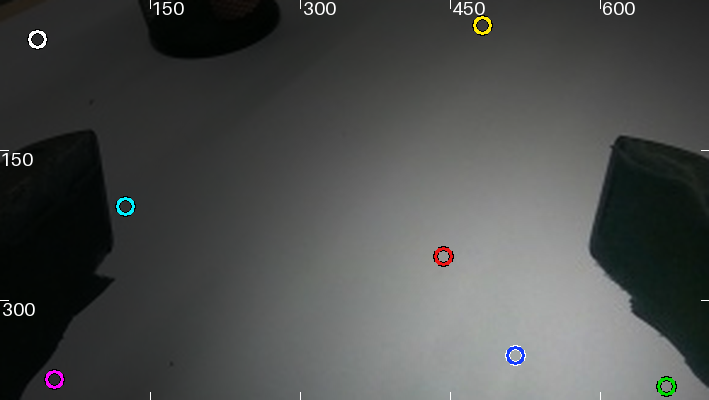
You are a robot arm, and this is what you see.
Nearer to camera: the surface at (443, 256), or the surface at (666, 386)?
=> the surface at (666, 386)
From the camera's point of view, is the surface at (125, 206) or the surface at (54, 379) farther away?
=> the surface at (125, 206)
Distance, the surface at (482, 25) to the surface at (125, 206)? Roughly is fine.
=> 8in
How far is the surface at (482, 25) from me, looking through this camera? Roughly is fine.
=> 12in
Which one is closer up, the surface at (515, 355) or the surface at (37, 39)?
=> the surface at (515, 355)
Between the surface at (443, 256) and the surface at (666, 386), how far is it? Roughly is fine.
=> 3in
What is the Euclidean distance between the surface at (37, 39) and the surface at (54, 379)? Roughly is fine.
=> 11in
